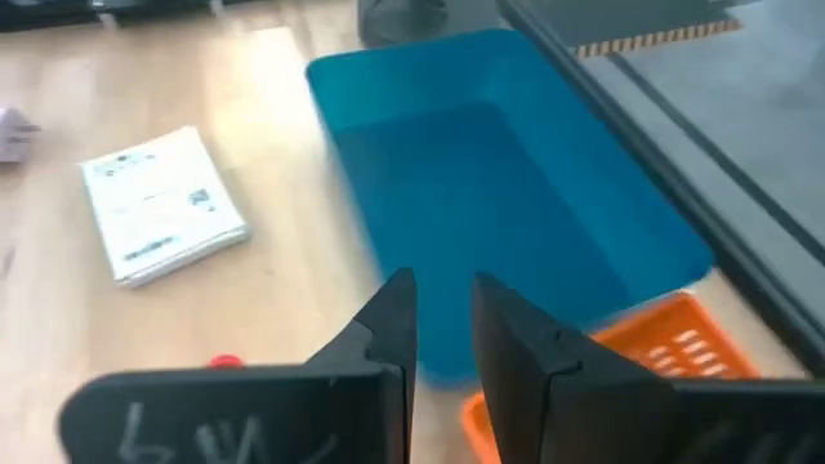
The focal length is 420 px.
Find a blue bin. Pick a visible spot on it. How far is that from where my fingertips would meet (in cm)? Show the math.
Where the fingertips would meet: pixel (452, 301), depth: about 10.9 cm
Blue bin: pixel (503, 181), depth: about 34.9 cm
Forward = object depth - fingertip depth = 34.9 - 10.9 = 24.0 cm
Right of the fingertips: about 6.6 cm
Down from the fingertips: about -6.0 cm
Total distance = sqrt(forward^2 + right^2 + down^2) = sqrt(24.0^2 + 6.6^2 + (-6.0)^2) = 25.6 cm
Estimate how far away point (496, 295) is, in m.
0.09
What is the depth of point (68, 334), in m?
0.26
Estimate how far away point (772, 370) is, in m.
0.27
